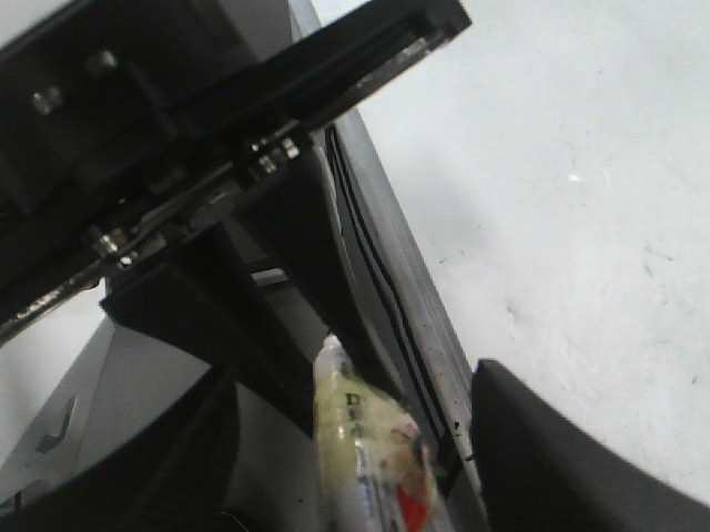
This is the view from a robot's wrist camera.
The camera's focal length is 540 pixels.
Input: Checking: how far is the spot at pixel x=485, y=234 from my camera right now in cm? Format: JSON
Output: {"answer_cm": 25.4}
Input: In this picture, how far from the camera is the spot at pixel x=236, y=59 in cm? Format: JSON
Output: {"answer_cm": 10.9}
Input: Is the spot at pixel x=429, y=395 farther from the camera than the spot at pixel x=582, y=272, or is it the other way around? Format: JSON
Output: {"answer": "spot at pixel x=429, y=395"}
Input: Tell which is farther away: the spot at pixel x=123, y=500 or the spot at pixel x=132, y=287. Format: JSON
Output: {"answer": "spot at pixel x=132, y=287"}
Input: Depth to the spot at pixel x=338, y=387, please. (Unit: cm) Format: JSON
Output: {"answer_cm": 13.3}
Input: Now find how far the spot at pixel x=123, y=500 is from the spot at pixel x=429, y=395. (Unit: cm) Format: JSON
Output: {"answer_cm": 19.6}
